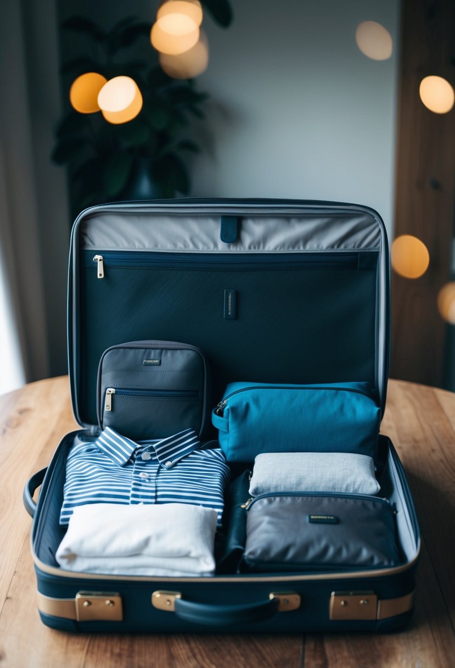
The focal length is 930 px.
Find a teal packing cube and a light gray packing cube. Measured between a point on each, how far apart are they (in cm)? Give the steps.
Teal packing cube: at (297, 419), depth ~ 133.6 cm
Light gray packing cube: at (313, 473), depth ~ 126.1 cm
Offset across the image ~ 6.8 cm
Depth offset = 133.6 - 126.1 = 7.5 cm
Total distance = sqrt(offset across the image**2 + depth offset**2) = sqrt(6.8**2 + 7.5**2) = 10.1 cm
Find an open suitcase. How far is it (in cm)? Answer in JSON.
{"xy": [244, 339], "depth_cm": 145.2}
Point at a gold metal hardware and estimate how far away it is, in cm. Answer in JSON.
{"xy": [98, 606], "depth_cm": 108.7}
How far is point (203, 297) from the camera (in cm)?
144.2
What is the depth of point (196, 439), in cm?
140.2
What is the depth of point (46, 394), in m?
1.74
